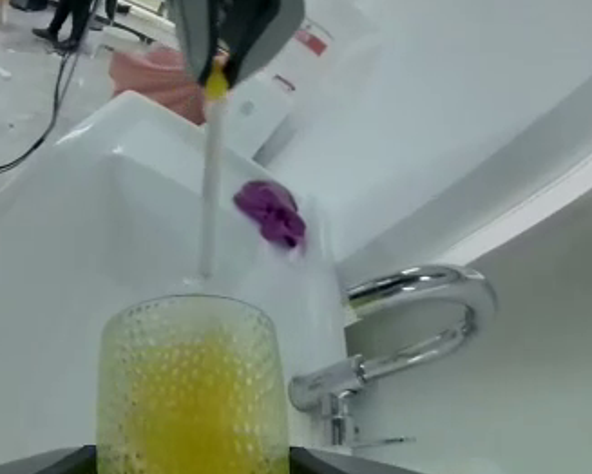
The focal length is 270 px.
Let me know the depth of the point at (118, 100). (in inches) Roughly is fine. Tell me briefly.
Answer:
Estimated at 18 inches.
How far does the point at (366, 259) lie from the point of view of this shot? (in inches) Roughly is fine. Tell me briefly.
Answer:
Looks like 21 inches.
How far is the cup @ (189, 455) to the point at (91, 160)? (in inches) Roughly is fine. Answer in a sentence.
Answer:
That's roughly 17 inches.
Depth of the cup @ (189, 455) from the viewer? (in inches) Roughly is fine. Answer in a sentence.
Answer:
It's about 2 inches away.
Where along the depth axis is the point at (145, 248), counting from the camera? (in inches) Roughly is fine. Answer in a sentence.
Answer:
It's roughly 13 inches from the lens.
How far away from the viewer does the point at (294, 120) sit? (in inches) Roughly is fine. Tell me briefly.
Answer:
About 51 inches from the camera.
